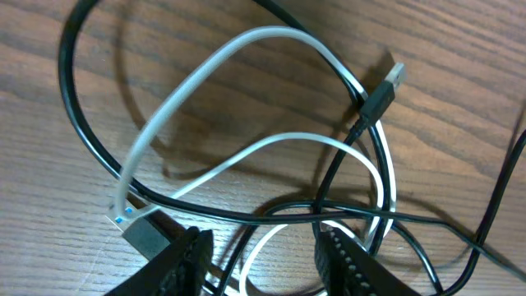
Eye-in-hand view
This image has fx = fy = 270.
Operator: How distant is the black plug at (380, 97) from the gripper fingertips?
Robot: 0.095 metres, roughly.
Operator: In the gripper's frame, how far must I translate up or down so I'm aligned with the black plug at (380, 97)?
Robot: You'd move 0.035 metres up.
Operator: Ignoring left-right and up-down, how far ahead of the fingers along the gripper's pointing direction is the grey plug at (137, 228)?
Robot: That'd be 0.026 metres.
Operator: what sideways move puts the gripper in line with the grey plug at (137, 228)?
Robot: From here, 0.060 metres to the left.
